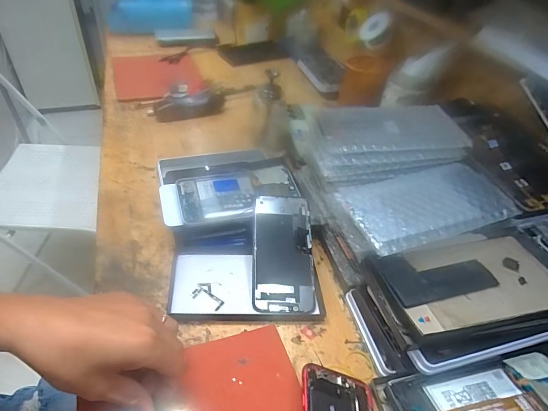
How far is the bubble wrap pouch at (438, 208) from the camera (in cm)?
36.9
